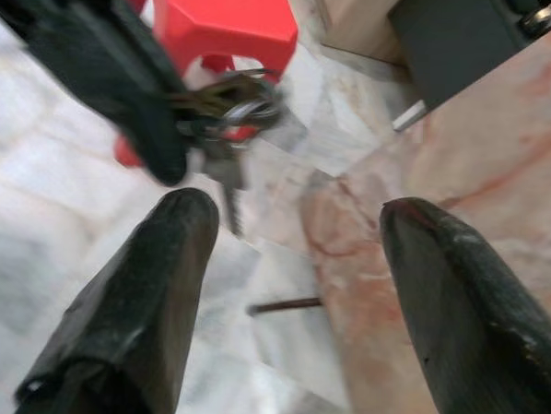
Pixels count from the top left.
Which has more distance from the camera: point (169, 237) or point (542, 261)?

Of point (542, 261) and point (169, 237), the more remote from the camera is point (542, 261).

Which has more distance from the camera: point (252, 15) or point (527, 236)?

Of point (527, 236) and point (252, 15), the more remote from the camera is point (252, 15).

Which has more distance from the camera: point (276, 92) or point (102, 170)?

Of point (102, 170) and point (276, 92), the more remote from the camera is point (102, 170).

How far is point (276, 92) located from point (527, 236)?

Taking depth into account, point (276, 92) and point (527, 236) are 17.2 inches apart.

What is the true 3D distance from point (542, 261) to point (102, 170)?

The segment joining point (542, 261) and point (102, 170) has a length of 33.5 inches.

What's the camera's distance to point (66, 74)?

The distance from the camera to point (66, 74) is 4.5 inches.

